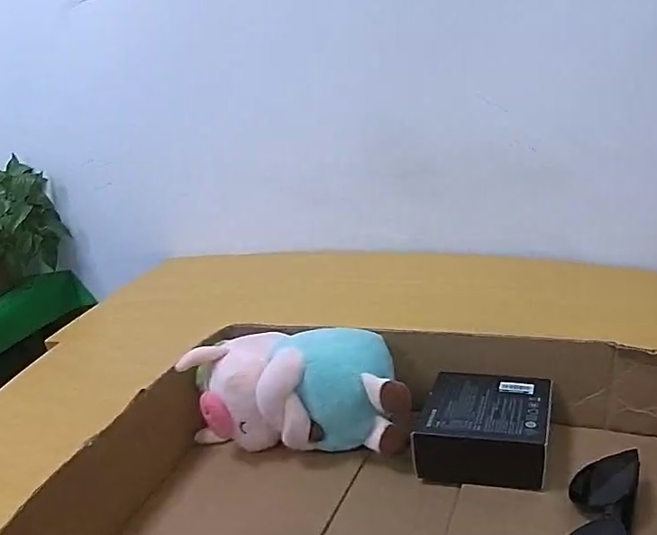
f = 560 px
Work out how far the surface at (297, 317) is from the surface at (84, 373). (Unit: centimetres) 30.9 centimetres
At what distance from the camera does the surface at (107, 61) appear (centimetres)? 109.7 centimetres
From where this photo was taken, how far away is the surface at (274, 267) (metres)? 1.005 metres
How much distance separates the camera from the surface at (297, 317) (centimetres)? 76.4 centimetres
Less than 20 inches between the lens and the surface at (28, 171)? no
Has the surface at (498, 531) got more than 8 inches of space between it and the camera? yes
